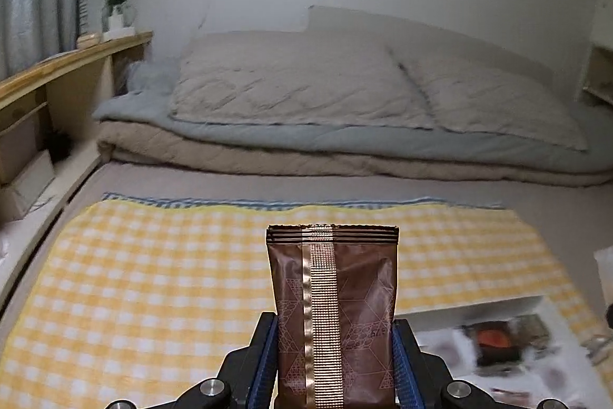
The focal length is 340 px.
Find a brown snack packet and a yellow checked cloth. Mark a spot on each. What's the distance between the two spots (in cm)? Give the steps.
Brown snack packet: at (334, 277), depth ≈ 10.3 cm
Yellow checked cloth: at (141, 298), depth ≈ 41.6 cm
Difference across the image ≈ 27.8 cm
Depth difference = 41.6 - 10.3 = 31.3 cm
Distance = √(difference across the image² + depth difference²) = √(27.8² + 31.3²) = 41.9 cm
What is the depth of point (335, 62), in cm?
86.7
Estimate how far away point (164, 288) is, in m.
0.440
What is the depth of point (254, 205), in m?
0.631
